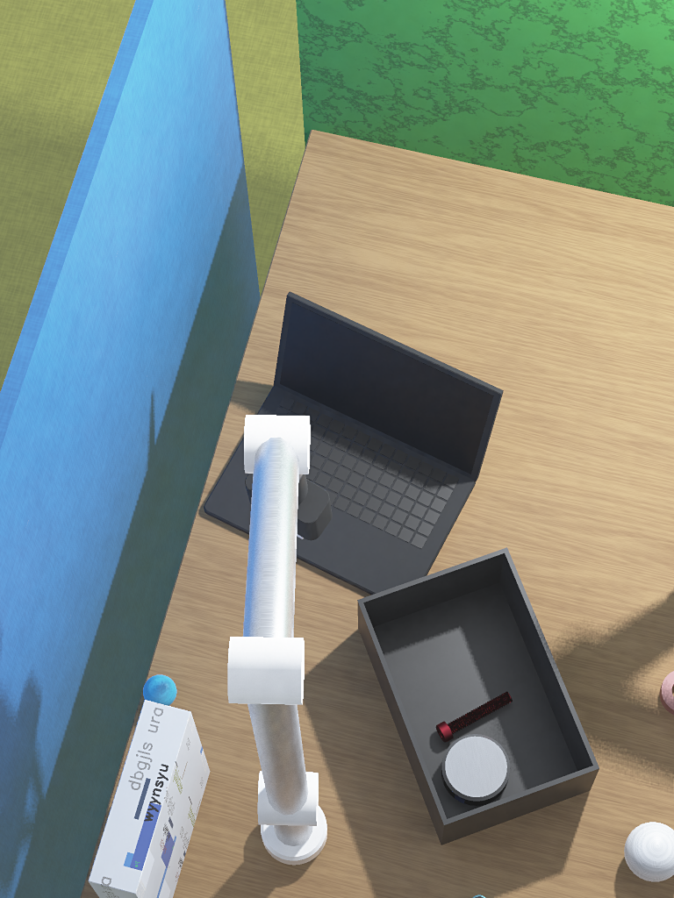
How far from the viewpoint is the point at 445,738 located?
2.62m

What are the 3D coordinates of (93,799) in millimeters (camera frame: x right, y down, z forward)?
(-367, 528, 3139)

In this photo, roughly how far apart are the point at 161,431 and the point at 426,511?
46.5 centimetres

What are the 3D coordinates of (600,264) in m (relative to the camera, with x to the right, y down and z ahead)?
(0.366, -0.256, 2.893)

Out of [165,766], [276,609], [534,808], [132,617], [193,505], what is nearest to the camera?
[276,609]

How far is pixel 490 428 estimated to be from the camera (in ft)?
8.77

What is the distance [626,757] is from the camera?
2.63m

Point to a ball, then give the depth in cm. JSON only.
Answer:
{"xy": [160, 690], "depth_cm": 263.2}

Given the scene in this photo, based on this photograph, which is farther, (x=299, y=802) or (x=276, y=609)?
(x=299, y=802)

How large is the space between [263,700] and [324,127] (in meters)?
1.25

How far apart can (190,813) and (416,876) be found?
0.29m

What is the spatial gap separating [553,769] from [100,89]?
5.732 feet

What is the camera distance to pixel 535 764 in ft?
8.62

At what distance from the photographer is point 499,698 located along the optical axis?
8.671 feet

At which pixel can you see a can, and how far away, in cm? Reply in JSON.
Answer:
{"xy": [475, 769], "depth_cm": 259.1}

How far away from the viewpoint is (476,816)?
2508 millimetres

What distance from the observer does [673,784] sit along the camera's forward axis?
103.06 inches

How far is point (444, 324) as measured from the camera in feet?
9.39

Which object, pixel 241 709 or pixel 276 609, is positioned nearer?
pixel 276 609
